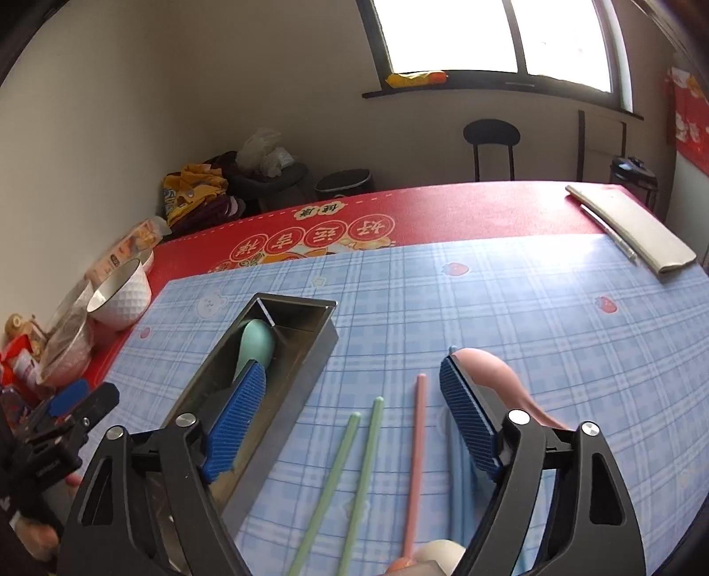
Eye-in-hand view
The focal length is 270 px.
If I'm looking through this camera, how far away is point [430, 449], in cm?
15.9 cm

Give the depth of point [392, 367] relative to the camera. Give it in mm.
219 mm

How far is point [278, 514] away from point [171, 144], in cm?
126.0 cm

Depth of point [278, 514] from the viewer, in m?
0.141 m

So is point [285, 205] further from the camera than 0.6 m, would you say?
yes

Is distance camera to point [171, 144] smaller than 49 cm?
no

